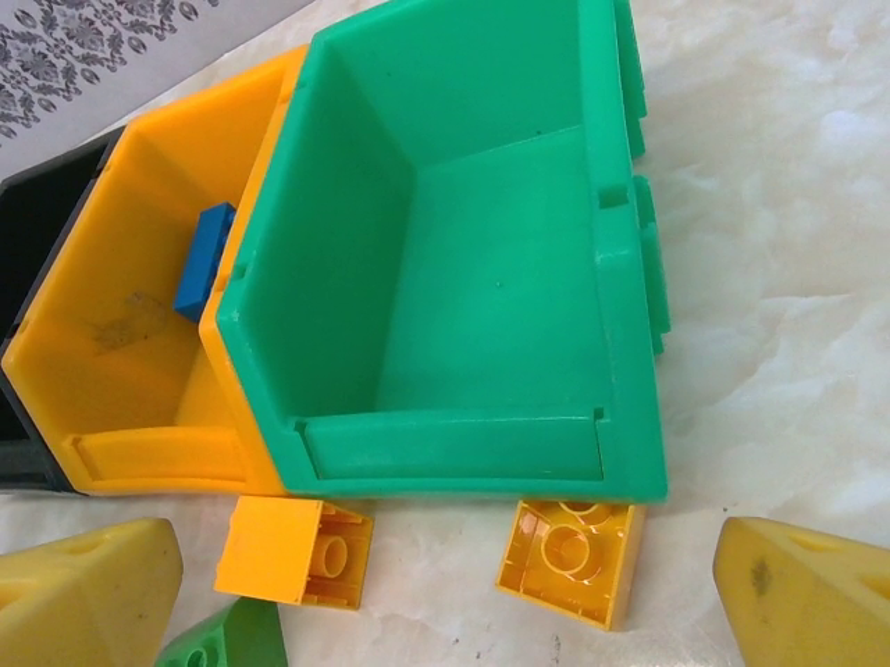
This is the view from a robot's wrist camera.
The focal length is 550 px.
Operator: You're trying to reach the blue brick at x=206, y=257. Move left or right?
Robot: Left!
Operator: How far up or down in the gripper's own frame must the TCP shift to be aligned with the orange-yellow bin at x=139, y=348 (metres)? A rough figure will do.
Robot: Go 0.04 m down.
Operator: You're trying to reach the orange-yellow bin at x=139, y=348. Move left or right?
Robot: Left!
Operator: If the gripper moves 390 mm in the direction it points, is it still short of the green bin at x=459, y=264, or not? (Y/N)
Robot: N
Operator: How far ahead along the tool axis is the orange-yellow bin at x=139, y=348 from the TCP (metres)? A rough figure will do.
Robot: 0.17 m.
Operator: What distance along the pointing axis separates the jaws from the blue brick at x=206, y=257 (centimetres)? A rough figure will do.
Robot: I'd say 19 cm.
